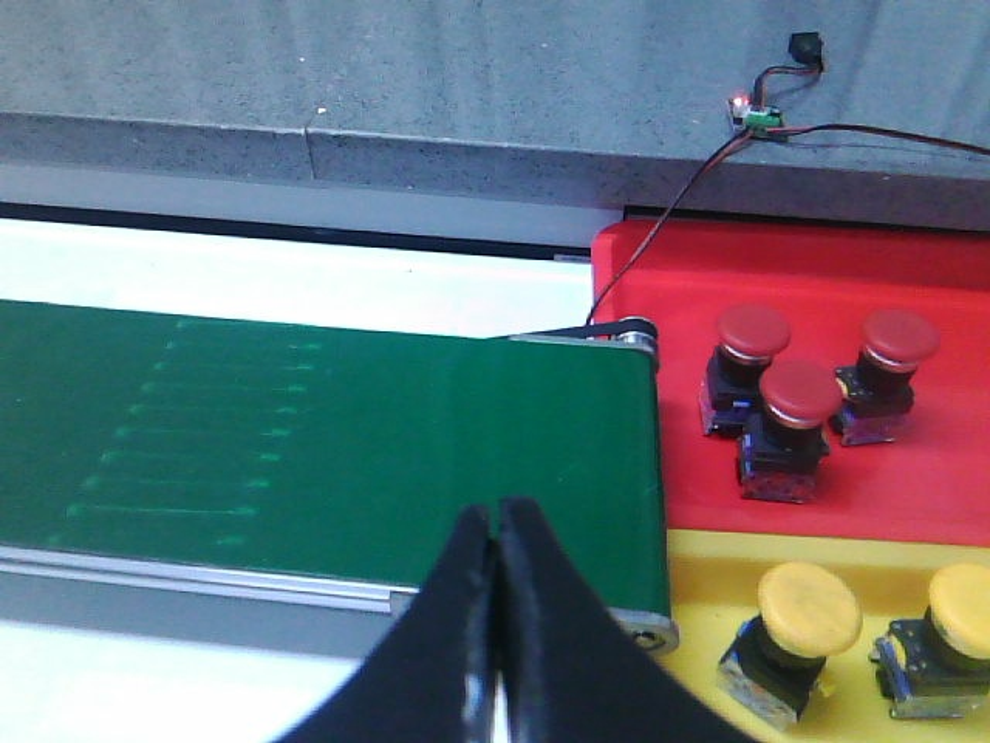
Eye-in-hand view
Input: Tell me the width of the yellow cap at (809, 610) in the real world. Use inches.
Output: about 1.4 inches
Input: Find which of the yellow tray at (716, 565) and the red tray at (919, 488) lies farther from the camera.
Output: the red tray
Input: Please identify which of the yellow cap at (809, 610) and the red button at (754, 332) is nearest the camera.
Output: the yellow cap
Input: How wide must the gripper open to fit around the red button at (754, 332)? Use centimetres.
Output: about 3.6 centimetres
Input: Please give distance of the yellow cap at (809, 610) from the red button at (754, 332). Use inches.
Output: about 6.2 inches
